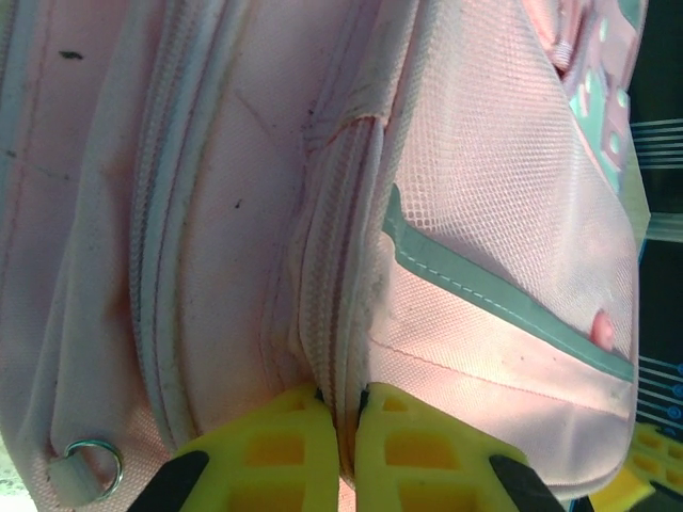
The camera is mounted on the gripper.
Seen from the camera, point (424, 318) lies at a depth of 4.9 inches.
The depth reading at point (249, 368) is 3.8 inches.
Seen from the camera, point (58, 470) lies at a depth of 3.4 inches.
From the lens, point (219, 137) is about 3.7 inches away.
